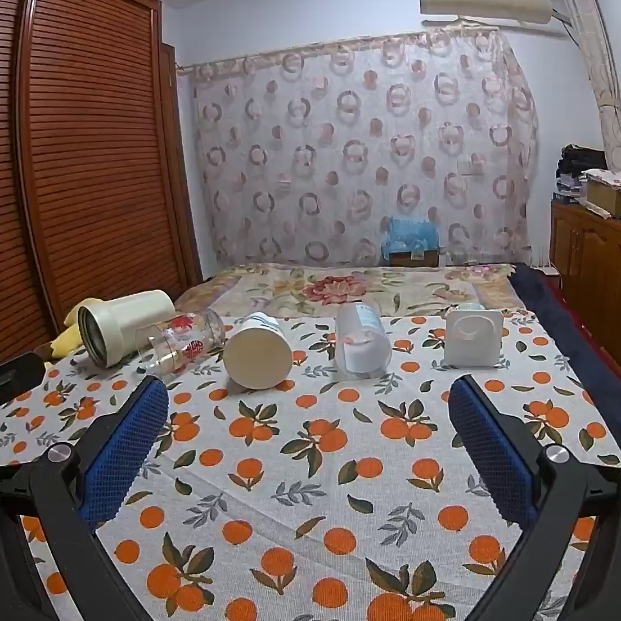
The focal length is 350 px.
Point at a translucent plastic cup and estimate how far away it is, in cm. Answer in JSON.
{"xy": [363, 346], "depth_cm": 34.9}
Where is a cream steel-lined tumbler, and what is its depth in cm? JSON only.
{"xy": [124, 323], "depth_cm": 41.5}
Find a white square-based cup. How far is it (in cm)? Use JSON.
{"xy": [472, 338], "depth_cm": 33.7}
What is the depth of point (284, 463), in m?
0.251
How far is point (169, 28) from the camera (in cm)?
201.1
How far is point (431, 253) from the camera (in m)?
2.003
